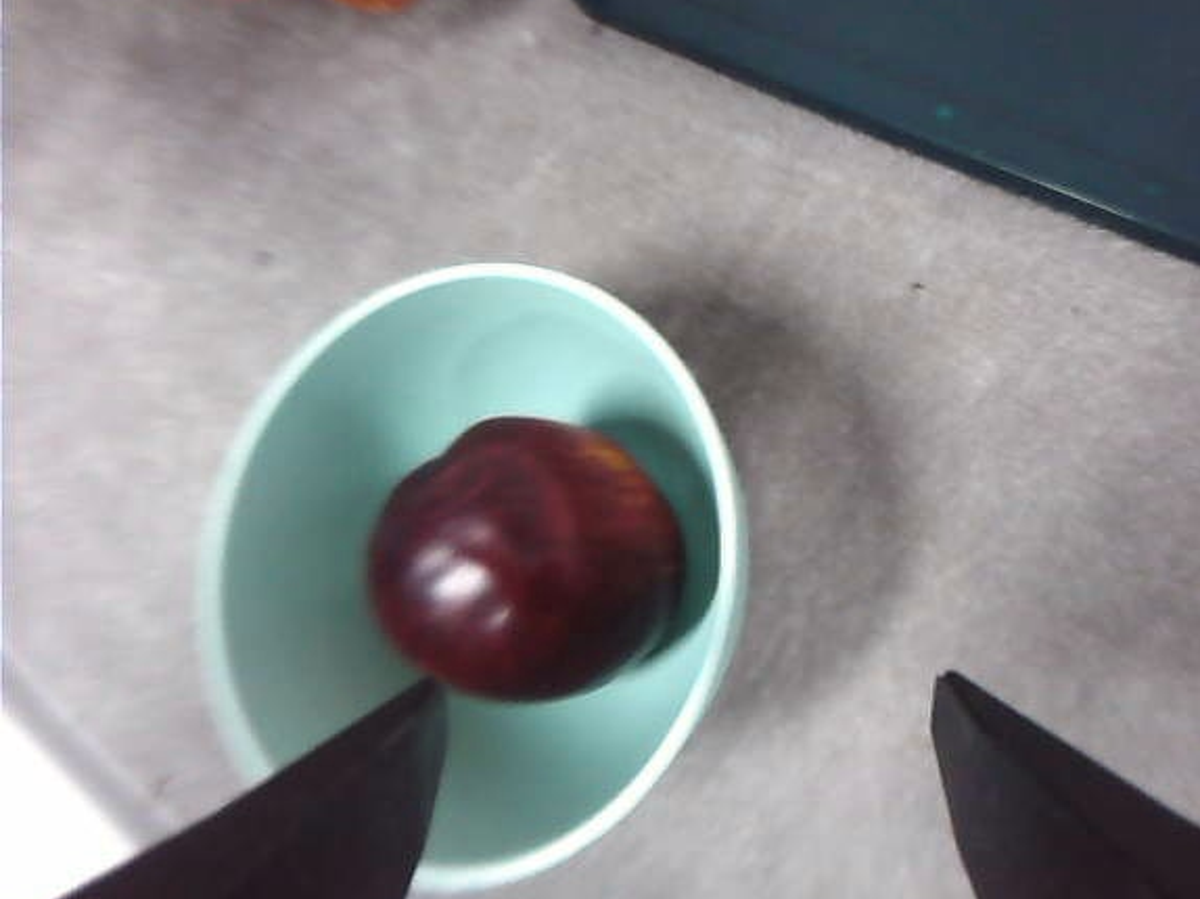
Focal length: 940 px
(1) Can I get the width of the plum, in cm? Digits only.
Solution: 6.0
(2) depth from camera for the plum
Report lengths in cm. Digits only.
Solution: 17.1
